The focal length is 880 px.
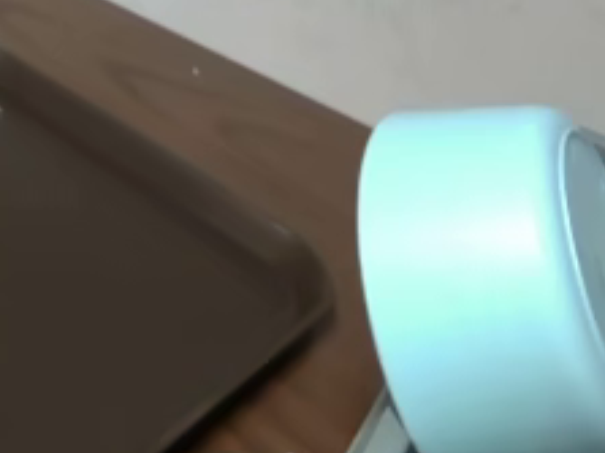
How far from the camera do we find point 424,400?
0.751 feet

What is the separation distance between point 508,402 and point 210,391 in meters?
0.167

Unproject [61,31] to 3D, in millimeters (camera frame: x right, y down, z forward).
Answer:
(-176, -142, 616)

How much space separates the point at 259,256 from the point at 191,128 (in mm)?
133

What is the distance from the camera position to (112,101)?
1.817 feet

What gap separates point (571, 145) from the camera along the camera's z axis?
254 mm

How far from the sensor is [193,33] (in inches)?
26.90

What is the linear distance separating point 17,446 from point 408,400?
0.152 metres

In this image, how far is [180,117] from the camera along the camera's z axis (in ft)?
1.864

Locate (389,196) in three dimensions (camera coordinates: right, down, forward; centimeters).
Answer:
(2.2, -0.8, 23.8)

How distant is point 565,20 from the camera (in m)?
0.581

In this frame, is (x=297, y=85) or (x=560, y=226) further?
(x=297, y=85)

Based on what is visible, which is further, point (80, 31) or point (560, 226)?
point (80, 31)

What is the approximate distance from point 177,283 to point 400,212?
203mm

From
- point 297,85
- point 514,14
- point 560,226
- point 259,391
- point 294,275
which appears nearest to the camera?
point 560,226

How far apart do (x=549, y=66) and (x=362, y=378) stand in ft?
0.936

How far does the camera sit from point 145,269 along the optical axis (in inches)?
16.45

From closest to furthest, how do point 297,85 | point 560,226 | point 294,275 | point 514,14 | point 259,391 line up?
point 560,226 < point 259,391 < point 294,275 < point 514,14 < point 297,85

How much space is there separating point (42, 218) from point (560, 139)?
261mm

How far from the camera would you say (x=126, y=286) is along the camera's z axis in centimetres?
40.1

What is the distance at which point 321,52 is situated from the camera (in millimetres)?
651

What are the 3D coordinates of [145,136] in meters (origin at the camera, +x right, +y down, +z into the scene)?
(-0.091, -0.051, 0.495)

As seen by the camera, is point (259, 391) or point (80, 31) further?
point (80, 31)
